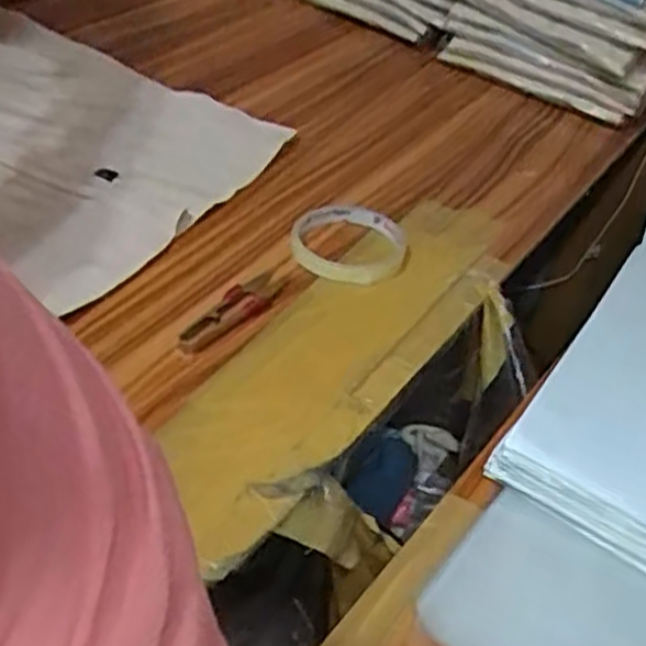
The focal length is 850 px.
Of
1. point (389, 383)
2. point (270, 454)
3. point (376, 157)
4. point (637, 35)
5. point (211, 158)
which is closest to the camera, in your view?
point (270, 454)

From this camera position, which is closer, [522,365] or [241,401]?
[241,401]

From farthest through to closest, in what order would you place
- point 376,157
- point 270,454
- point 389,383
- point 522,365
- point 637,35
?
point 376,157, point 637,35, point 522,365, point 389,383, point 270,454

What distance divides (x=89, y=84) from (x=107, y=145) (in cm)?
10.4

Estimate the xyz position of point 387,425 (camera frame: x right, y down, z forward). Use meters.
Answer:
(0.058, 0.093, 0.766)

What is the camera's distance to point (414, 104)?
98.5 centimetres

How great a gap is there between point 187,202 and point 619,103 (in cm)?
47.2

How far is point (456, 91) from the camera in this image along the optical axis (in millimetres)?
960

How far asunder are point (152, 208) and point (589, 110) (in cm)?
49.7

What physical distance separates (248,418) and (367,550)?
107 millimetres

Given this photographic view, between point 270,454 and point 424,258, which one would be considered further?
point 424,258

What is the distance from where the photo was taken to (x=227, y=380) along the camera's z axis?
0.54 metres

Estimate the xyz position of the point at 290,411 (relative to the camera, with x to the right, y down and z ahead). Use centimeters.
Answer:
(-2.0, 5.4, 51.8)

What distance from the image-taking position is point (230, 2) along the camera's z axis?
1.09 metres

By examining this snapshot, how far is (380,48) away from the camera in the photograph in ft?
3.25

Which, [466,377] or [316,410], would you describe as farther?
[466,377]

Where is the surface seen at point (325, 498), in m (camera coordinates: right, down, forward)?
(0.002, 0.098, 0.471)

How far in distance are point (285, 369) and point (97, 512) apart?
1.167ft

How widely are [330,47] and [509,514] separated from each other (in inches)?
28.04

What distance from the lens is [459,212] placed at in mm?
690

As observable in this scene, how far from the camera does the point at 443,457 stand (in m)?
0.77

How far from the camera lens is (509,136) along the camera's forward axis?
93.8 centimetres

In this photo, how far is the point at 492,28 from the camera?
0.88m
